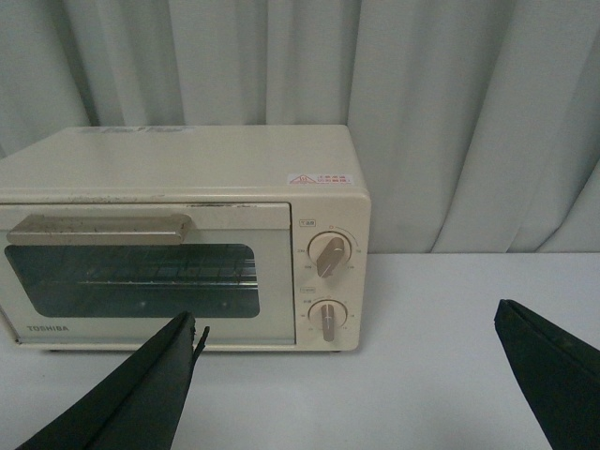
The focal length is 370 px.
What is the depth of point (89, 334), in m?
0.378
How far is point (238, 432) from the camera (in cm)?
33.4
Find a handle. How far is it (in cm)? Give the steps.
Location: (98, 227)
Edge pixels: (12, 229), (187, 229)
Apparent size = 187 - 12 = 175 px
Physical size ~ 13.3 cm
Distance from the camera = focal length * physical size / apparent size = 370 * 13.3 / 175 = 28.1 cm
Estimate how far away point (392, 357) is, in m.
0.408
